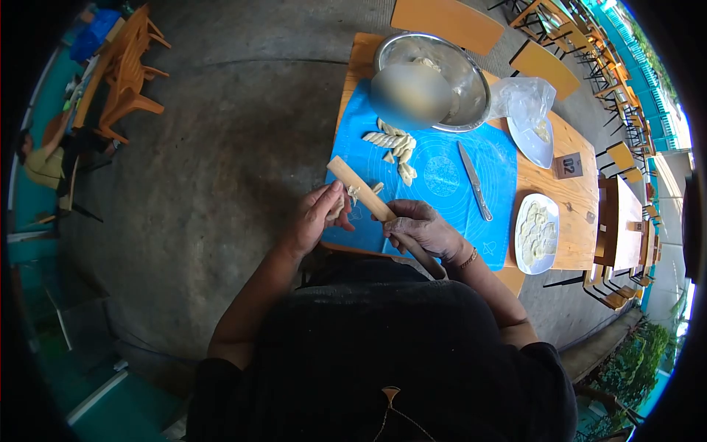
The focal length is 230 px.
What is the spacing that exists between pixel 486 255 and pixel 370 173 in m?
0.362

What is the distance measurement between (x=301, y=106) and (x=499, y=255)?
4.075ft

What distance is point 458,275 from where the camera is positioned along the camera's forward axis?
0.320 m

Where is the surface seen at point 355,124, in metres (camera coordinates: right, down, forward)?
(0.002, -0.224, 0.467)

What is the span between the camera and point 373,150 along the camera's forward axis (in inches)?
18.56

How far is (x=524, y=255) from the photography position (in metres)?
0.521

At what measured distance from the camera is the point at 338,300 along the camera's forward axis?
0.239 m

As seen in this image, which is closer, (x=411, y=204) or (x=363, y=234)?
(x=411, y=204)

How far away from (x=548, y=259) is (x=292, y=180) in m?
1.239

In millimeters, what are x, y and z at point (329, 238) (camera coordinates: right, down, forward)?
(-53, 25, 468)

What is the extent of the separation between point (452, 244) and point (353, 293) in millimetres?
156

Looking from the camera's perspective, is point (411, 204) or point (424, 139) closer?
point (411, 204)

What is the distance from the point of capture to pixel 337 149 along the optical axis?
1.530 feet

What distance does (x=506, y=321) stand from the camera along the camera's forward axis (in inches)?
10.89

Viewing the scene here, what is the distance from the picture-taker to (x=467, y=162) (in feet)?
1.605

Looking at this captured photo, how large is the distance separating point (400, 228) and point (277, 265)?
0.178 meters

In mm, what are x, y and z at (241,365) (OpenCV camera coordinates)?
(-123, 150, 188)

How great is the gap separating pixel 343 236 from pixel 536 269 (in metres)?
0.601

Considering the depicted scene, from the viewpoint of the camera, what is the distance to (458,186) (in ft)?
1.631

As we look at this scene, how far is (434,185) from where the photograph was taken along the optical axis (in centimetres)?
49.0
